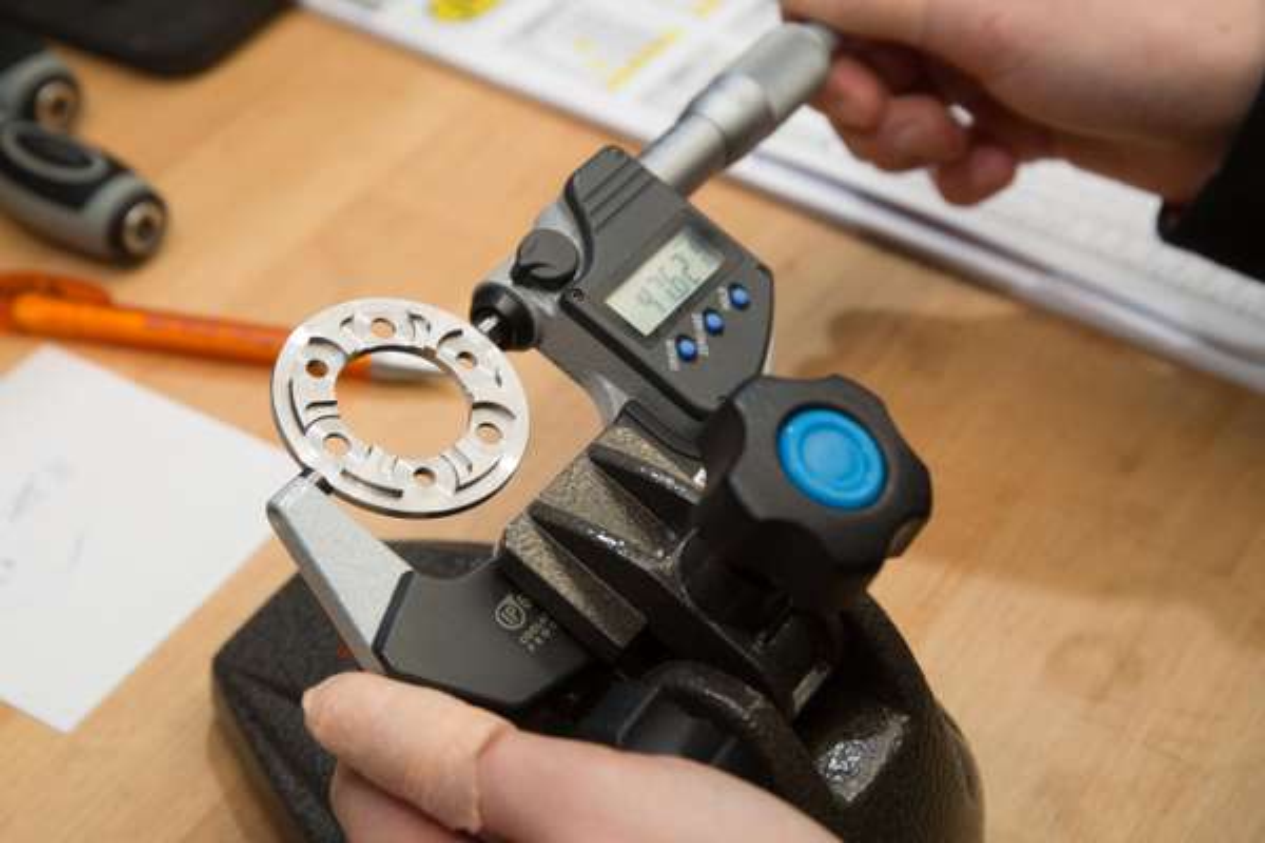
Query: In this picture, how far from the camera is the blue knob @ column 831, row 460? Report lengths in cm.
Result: 34.9
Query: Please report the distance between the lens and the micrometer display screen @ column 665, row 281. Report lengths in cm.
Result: 41.6
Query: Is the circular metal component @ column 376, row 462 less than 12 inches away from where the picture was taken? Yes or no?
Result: No.
